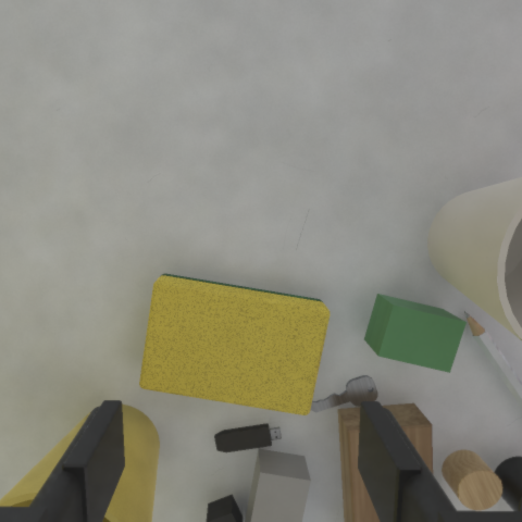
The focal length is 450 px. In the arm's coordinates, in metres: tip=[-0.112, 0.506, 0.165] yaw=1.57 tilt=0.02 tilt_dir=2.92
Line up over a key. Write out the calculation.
Key: at (349, 395)
Where the gripper would land: (239, 316)
Gap right in the picture ≈ 0.072 m
Gap up in the picture ≈ -0.059 m
Picture right, in the arm's axes = (cos(yaw), sin(yaw)) = (cos(1.57), sin(1.57)) = (0.001, 1.000)
Picture up, in the arm's axes = (-sin(yaw), cos(yaw)) = (-1.000, 0.001)
Move = gap right × picture right + gap up × picture up = 0.072 × (0.001, 1.000) + (-0.059) × (-1.000, 0.001) = (0.059, 0.072) m
New position = tip + move = (-0.112, 0.506) + (0.059, 0.072) = (-0.053, 0.578) m
Length of the move = √(0.059² + 0.072²) = 0.093 m
Lined up already (within 0.02 m)? 0.093 ≥ 0.02, so no
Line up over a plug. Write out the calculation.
Plug: at (246, 437)
Where the gripper would land: (239, 316)
Gap right in the picture ≈ 0.005 m
Gap up in the picture ≈ -0.087 m
Picture right, in the arm's axes = (cos(yaw), sin(yaw)) = (cos(1.57), sin(1.57)) = (0.001, 1.000)
Picture up, in the arm's axes = (-sin(yaw), cos(yaw)) = (-1.000, 0.001)
Move = gap right × picture right + gap up × picture up = 0.005 × (0.001, 1.000) + (-0.087) × (-1.000, 0.001) = (0.087, 0.005) m
New position = tip + move = (-0.112, 0.506) + (0.087, 0.005) = (-0.025, 0.511) m
Length of the move = √(0.087² + 0.005²) = 0.087 m
Lined up already (within 0.02 m)? 0.087 ≥ 0.02, so no
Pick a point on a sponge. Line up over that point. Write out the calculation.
Sponge: at (233, 344)
Where the gripper would land: (239, 316)
Gap right in the picture ≈ -0.003 m
Gap up in the picture ≈ -0.016 m
Picture right, in the arm's axes = (cos(yaw), sin(yaw)) = (cos(1.57), sin(1.57)) = (0.001, 1.000)
Picture up, in the arm's axes = (-sin(yaw), cos(yaw)) = (-1.000, 0.001)
Move = gap right × picture right + gap up × picture up = -0.003 × (0.001, 1.000) + (-0.016) × (-1.000, 0.001) = (0.016, -0.003) m
New position = tip + move = (-0.112, 0.506) + (0.016, -0.003) = (-0.096, 0.503) m
Length of the move = √(0.016² + (-0.003)²) = 0.016 m
Lined up already (within 0.02 m)? 0.016 < 0.02, so yes
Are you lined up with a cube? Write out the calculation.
Cube: at (224, 510)
Where the gripper would land: (239, 316)
Gap right in the picture ≈ -0.010 m
Gap up in the picture ≈ -0.134 m
Picture right, in the arm's axes = (cos(yaw), sin(yaw)) = (cos(1.57), sin(1.57)) = (0.001, 1.000)
Picture up, in the arm's axes = (-sin(yaw), cos(yaw)) = (-1.000, 0.001)
Move = gap right × picture right + gap up × picture up = -0.010 × (0.001, 1.000) + (-0.134) × (-1.000, 0.001) = (0.134, -0.010) m
New position = tip + move = (-0.112, 0.506) + (0.134, -0.010) = (0.022, 0.496) m
Length of the move = √(0.134² + (-0.010)²) = 0.134 m
Lined up (within 0.02 m)? 0.134 ≥ 0.02, so no
